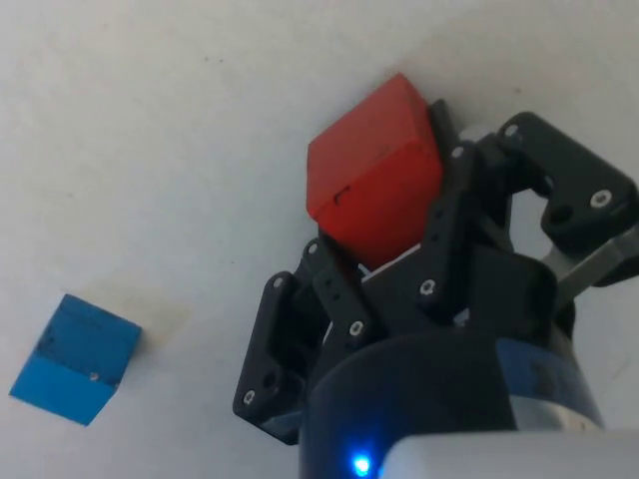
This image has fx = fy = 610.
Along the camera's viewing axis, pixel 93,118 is 29 centimetres out.
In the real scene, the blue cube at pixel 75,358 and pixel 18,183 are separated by 10 centimetres, point to point.
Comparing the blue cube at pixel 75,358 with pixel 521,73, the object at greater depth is the blue cube at pixel 75,358.
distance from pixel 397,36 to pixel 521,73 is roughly 6 centimetres
